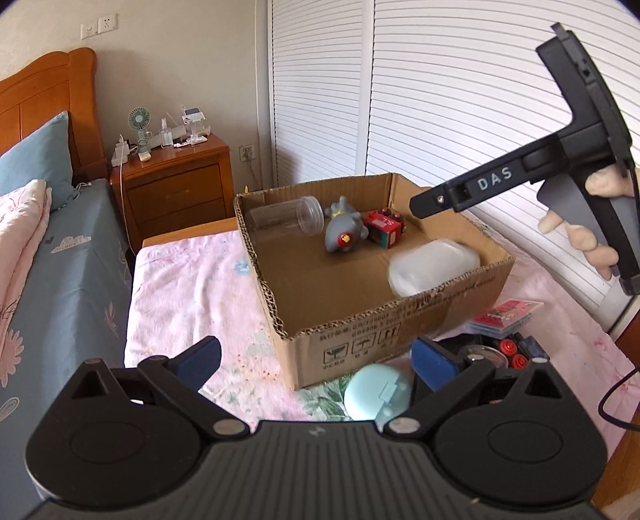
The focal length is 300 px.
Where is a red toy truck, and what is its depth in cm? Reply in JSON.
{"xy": [384, 228], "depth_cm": 36.5}
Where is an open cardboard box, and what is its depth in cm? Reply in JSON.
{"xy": [384, 332], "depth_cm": 22.9}
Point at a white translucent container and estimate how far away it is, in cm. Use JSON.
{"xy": [432, 266], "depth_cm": 28.4}
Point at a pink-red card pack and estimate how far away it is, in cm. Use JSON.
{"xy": [504, 316], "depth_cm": 26.7}
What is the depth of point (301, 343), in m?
0.194
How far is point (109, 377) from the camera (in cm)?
7.0
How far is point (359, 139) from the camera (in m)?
0.850
